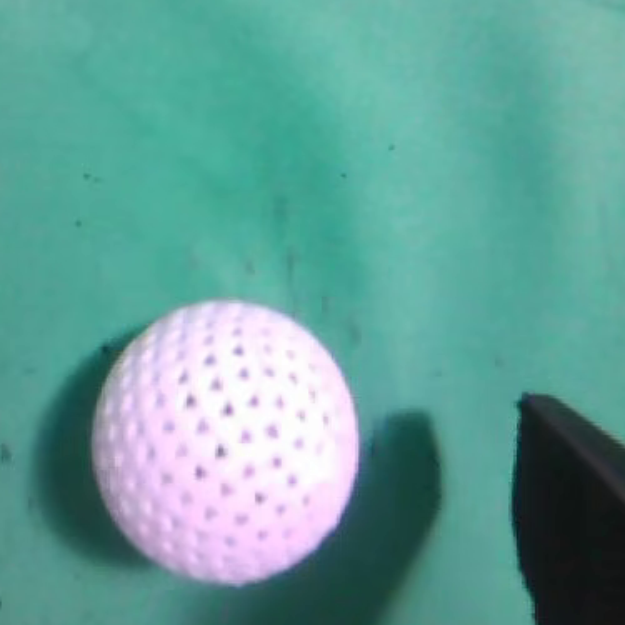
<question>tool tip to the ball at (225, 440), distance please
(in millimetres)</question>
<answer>Approximately 10 millimeters.</answer>
